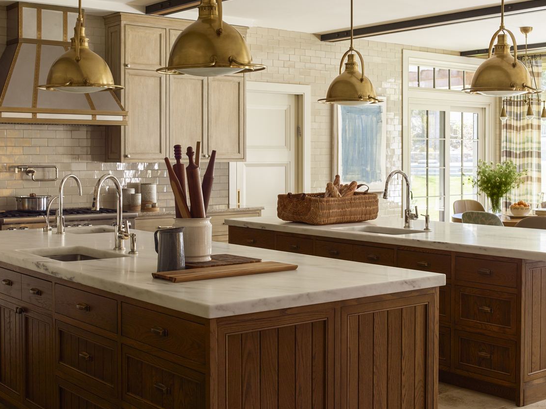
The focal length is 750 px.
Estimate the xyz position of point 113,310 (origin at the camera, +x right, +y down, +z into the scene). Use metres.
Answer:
(-0.67, 0.44, 3.21)

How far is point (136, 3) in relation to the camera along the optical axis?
7.11 m

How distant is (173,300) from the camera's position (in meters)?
2.78

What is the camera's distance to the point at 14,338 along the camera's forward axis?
163 inches

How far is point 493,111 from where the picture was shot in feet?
35.5

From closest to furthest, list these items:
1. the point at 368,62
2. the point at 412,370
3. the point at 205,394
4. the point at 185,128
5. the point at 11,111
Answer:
the point at 205,394 → the point at 412,370 → the point at 11,111 → the point at 185,128 → the point at 368,62

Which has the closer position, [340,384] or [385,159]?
[340,384]

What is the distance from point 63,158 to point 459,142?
5.56 m

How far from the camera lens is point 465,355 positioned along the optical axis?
454 cm

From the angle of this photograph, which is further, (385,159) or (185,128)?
(385,159)

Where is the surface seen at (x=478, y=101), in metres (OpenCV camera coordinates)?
(2.92, -1.46, 10.54)

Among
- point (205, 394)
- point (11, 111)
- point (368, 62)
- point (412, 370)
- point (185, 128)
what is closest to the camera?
point (205, 394)

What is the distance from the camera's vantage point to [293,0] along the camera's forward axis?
6.83 m

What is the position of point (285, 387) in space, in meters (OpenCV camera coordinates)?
(0.05, 0.69, 2.87)

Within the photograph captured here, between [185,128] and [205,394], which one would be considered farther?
[185,128]

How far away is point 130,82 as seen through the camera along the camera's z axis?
7.20 meters

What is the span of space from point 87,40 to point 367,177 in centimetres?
513

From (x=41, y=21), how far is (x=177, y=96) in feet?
4.67

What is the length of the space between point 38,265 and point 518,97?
8.37m

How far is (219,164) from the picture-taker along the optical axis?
815cm

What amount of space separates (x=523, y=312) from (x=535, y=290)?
16 cm

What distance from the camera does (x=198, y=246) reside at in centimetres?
342

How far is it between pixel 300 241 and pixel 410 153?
14.9 ft
